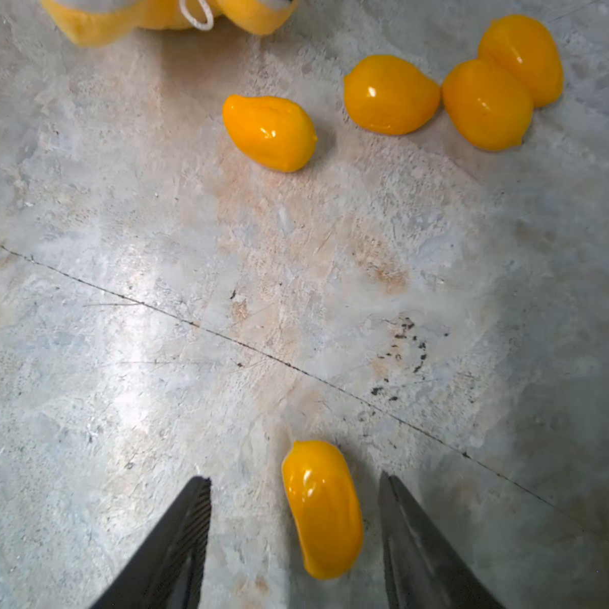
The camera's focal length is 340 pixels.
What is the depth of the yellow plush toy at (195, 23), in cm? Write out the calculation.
Physical size: about 8.0 cm
Edge pixels: (56, 23), (282, 23)
Size in the image = 282 - 56 = 226 px
Depth = focal length * physical size / size in the image = 340 * 8.0 / 226 = 12.0 cm
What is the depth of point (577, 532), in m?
0.121
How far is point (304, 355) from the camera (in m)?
0.136
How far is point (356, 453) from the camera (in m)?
0.128
